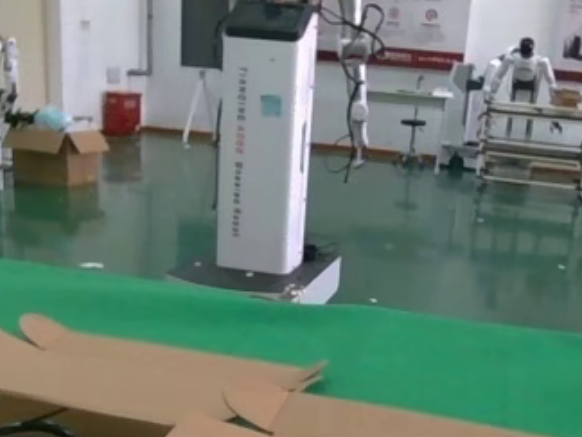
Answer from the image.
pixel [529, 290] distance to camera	3.56 m.
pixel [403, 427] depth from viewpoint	0.43 m.
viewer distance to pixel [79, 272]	0.90 m.
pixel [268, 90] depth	2.54 m.
